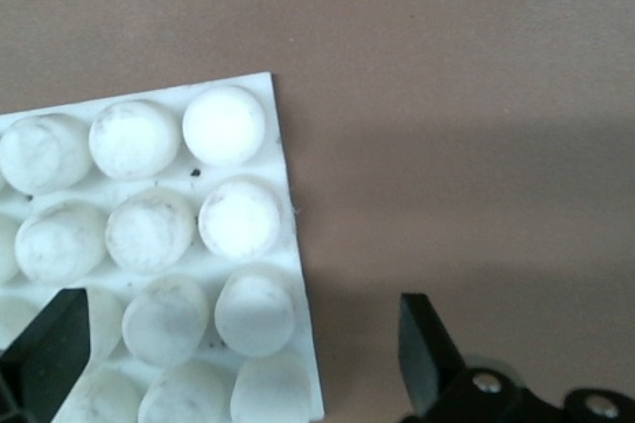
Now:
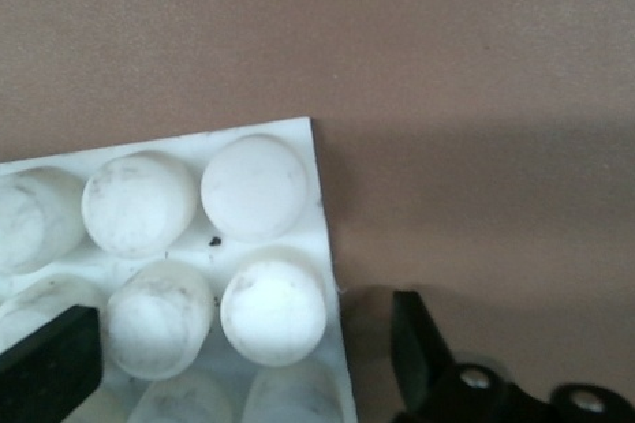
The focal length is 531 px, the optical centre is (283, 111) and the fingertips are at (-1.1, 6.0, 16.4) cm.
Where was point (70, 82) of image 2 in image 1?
[77, 46]
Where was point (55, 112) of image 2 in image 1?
[64, 70]
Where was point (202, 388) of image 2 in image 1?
[185, 285]
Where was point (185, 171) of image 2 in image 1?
[170, 115]
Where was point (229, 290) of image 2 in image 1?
[205, 205]
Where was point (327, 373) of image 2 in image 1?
[283, 272]
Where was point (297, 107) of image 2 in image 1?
[260, 64]
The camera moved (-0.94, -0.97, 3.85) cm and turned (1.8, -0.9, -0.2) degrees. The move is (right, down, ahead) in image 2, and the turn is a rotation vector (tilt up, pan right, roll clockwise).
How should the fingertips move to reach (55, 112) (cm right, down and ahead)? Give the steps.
Same point in image 1: (64, 70)
Lens distortion: small
Without the rotation = (64, 70) rotated by (-1.8, 0.9, 0.2) degrees = (74, 86)
Shift in y = 86 − 112 = -26 px
Pixels from centre = 86 − 111 = -25 px
Depth = (focal length × move down − pixels from centre × move ahead) / shift = (531 × (-0.97) − (-25) × 3.85) / (-26) = (-515.07 − (-96.25)) / (-26) = -418.82 / (-26) = 16.1 cm
Right of the camera = (x − centre x) × depth / focal length = (55 − 283) × 16.1 / 531 = -6.9 cm
Down from the camera = (y − centre y) × depth / focal length = (112 − 111) × 16.1 / 531 = 0.0 cm
Offset = (right, down, depth) − fingertips = (-6.9, 0.0, 16.1) − (-1.1, 6.0, 16.4) = (-5.8, -6.0, -0.3) cm
Would the fingertips close on that exact spot? no
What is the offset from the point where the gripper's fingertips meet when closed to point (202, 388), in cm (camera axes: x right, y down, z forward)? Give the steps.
Same point in image 1: (185, 285)
Lens distortion: small
Without the rotation = (185, 285) rotated by (-1.8, 0.9, 0.2) degrees = (192, 303)
Shift in y = 303 − 388 = -85 px
Pixels from centre = 303 − 111 = 192 px
Depth = (focal length × move down − pixels from centre × move ahead) / shift = (531 × (-0.97) − 192 × 3.85) / (-85) = (-515.07 − 739.2) / (-85) = -1254.27 / (-85) = 14.8 cm
Right of the camera = (x − centre x) × depth / focal length = (202 − 283) × 14.8 / 531 = -2.3 cm
Down from the camera = (y − centre y) × depth / focal length = (388 − 111) × 14.8 / 531 = 7.7 cm
Offset = (right, down, depth) − fingertips = (-2.3, 7.7, 14.8) − (-1.1, 6.0, 16.4) = (-1.2, 1.7, -1.6) cm
Would the fingertips close on that exact spot? maybe
